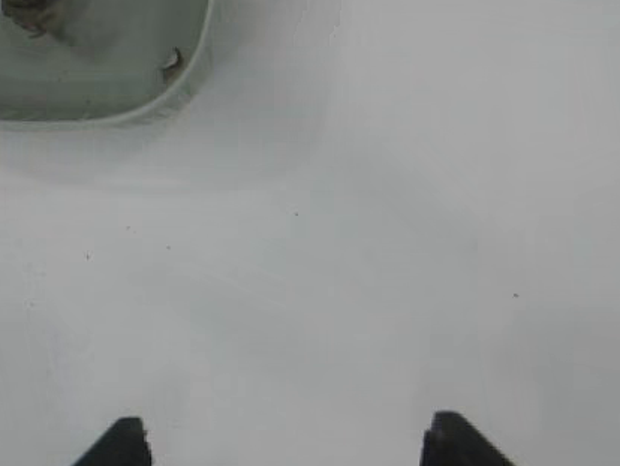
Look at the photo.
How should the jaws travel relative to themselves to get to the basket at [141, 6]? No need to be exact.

0.05 metres to the left, 0.05 metres up, 0.22 metres forward

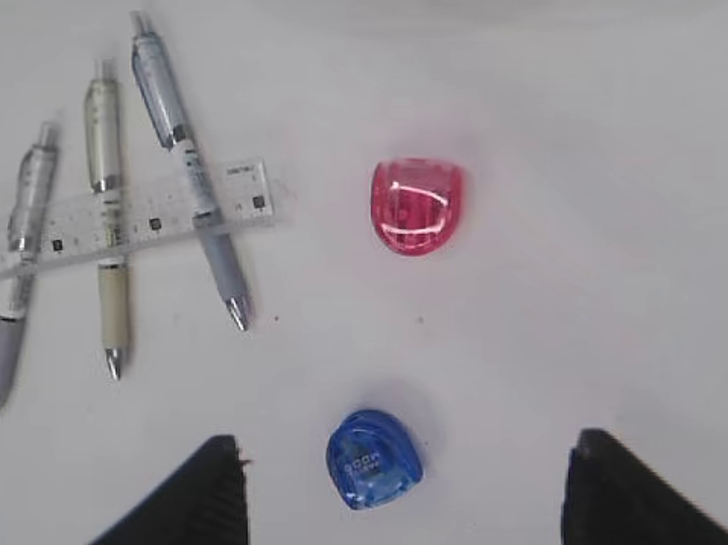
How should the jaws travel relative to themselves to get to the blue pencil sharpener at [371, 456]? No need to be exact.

0.01 metres to the left, 0.12 metres down, 0.17 metres forward

